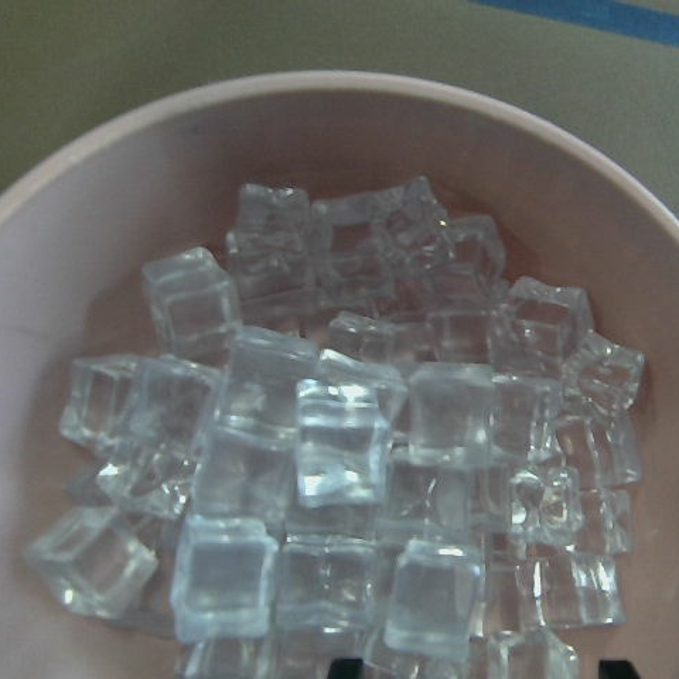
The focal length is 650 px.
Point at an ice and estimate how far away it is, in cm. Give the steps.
Pixel: (91, 559)
Opposite edges: (59, 521), (128, 604)
Size in pixels = sqrt((128 - 59)^2 + (604 - 521)^2) = 108 px
Real size: about 3.0 cm
Depth = focal length * real size / size in pixels = 650 * 3.0 / 108 = 18.1 cm
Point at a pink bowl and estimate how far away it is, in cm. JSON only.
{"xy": [142, 190], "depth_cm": 14.8}
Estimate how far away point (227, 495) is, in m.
0.173
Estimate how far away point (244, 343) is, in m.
0.170
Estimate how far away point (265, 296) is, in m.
0.187
